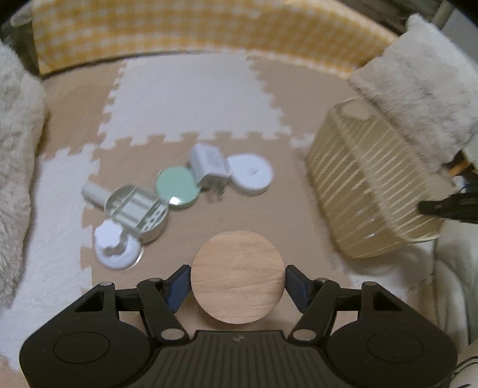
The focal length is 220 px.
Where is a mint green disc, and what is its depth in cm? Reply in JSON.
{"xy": [177, 188], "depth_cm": 23.1}
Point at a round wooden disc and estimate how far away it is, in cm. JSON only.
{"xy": [237, 277], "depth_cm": 13.8}
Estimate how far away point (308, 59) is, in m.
0.459
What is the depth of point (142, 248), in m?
0.208
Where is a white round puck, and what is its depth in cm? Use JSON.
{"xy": [251, 174], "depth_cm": 25.6}
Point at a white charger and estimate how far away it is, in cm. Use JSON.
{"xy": [209, 165], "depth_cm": 22.9}
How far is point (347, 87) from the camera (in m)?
0.488
